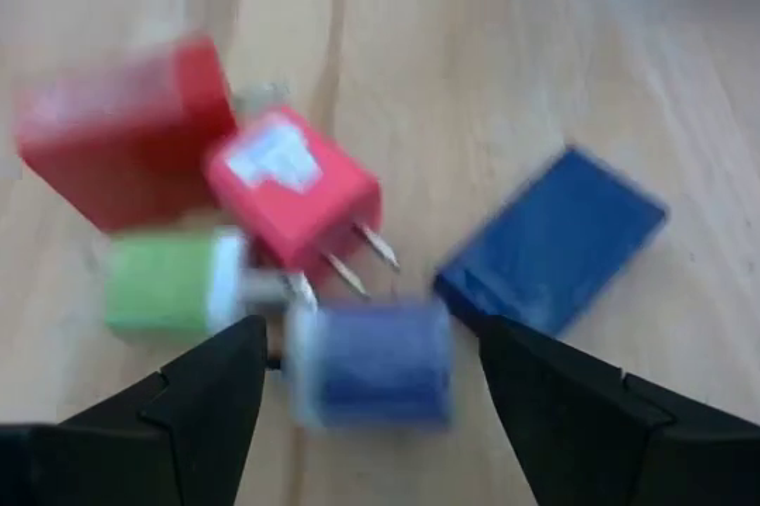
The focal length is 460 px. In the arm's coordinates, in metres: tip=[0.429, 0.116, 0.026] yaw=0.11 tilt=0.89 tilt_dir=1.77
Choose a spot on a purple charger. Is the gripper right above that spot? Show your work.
Purple charger: pixel (376, 363)
Going straight down, the gripper lands at: (373, 332)
Gap right in the image ≈ 0.001 m
Gap up in the image ≈ -0.009 m
Image right, in the arm's axes = (cos(yaw), sin(yaw)) = (cos(0.11), sin(0.11)) = (0.994, 0.110)
Image up, in the arm's axes = (-sin(yaw), cos(yaw)) = (-0.110, 0.994)
Move = gap right * image right + gap up * image up = 0.001 * (0.994, 0.110) + (-0.009) * (-0.110, 0.994) = (0.002, -0.009) m
Goal = tip + move = (0.429, 0.116) + (0.002, -0.009) = (0.431, 0.107) m
Length of the move = sqrt(0.002^2 + (-0.009)^2) = 0.009 m
Lined up (within 0.02 m)? 0.009 < 0.02, so yes
